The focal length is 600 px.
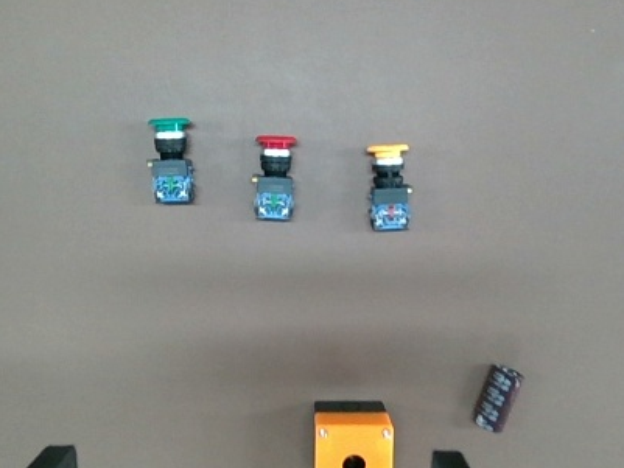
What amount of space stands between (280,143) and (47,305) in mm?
285

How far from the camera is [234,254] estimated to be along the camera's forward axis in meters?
0.59

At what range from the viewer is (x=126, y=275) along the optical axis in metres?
0.59

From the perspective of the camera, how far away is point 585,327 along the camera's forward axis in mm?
609

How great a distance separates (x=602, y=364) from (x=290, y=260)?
336 millimetres

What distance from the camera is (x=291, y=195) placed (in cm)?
56.3

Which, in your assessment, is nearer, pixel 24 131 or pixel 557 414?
pixel 24 131

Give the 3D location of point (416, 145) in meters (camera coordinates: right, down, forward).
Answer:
(0.100, -0.085, 0.586)

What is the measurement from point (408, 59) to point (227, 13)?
0.578ft

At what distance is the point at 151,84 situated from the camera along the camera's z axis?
57.4cm

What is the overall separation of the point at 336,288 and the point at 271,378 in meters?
0.11

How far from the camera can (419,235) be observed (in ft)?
1.95

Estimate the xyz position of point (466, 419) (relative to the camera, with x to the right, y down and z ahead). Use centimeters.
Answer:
(15.8, 19.1, 61.7)

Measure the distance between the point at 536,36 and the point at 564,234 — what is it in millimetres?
193

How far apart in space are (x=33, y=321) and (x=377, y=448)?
1.182 feet

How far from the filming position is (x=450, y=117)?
58.4 centimetres

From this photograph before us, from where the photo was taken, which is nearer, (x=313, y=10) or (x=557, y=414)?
(x=313, y=10)

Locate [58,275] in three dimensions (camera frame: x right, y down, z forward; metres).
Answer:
(-0.252, 0.042, 0.591)

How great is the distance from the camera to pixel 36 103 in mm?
573

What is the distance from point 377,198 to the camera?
1.856 feet

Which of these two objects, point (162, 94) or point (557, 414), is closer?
point (162, 94)
